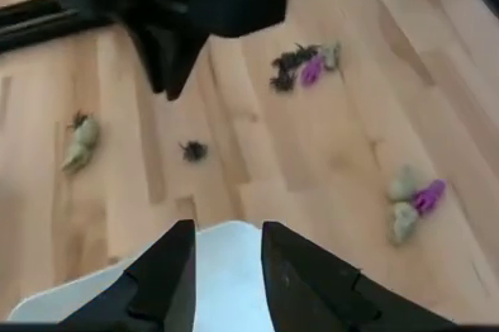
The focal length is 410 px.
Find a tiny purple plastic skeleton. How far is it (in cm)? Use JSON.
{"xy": [426, 199], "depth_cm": 34.7}
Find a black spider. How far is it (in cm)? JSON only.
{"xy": [195, 150], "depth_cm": 42.1}
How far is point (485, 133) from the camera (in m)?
0.375
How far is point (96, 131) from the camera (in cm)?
45.5
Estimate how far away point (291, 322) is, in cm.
8.3
